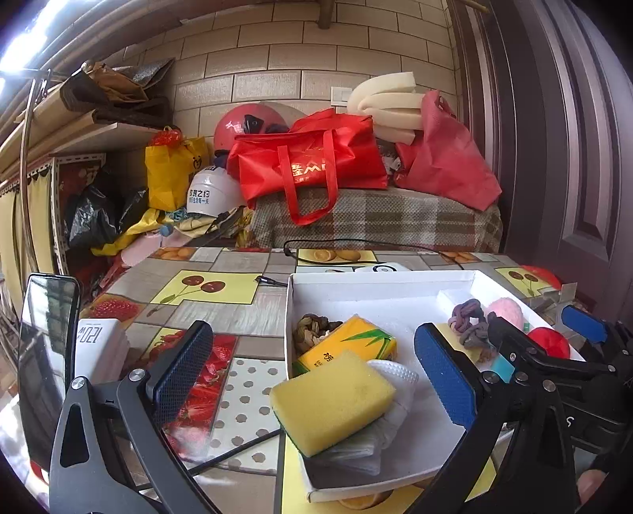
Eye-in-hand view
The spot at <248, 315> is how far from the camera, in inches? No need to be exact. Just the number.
11
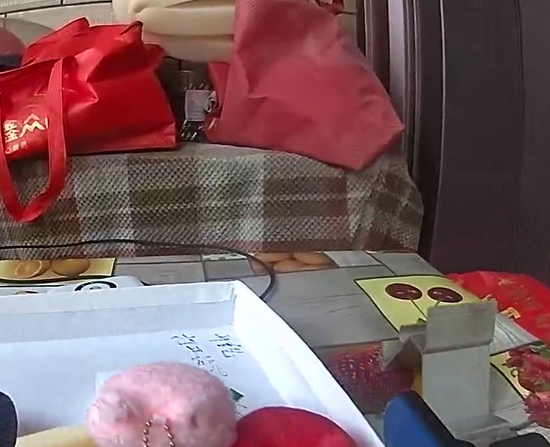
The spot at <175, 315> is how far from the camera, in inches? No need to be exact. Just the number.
13
